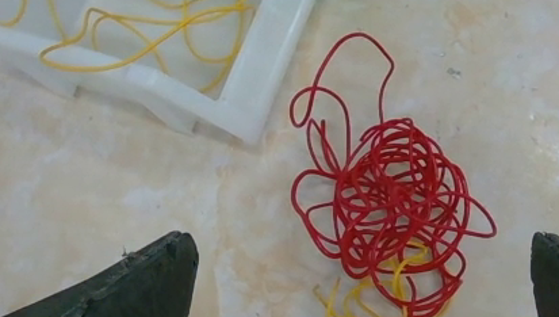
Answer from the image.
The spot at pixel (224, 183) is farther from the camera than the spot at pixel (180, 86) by 5.1 cm.
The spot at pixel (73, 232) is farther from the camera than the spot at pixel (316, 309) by 5.7 cm.
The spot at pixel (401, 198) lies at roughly 30.6 cm from the camera.
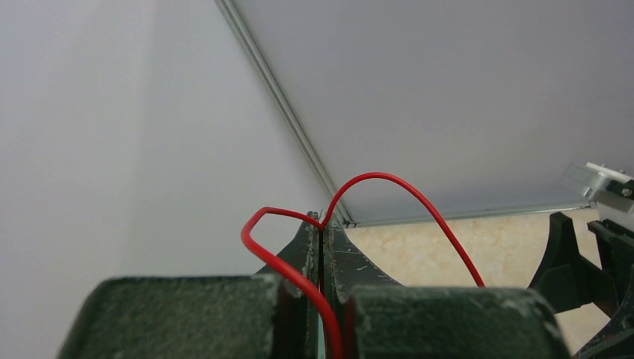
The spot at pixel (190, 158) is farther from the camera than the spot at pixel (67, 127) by 16.6 cm.
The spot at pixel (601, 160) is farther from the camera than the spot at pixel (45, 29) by 20.1 cm.
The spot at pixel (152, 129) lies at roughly 59.3 cm from the camera.
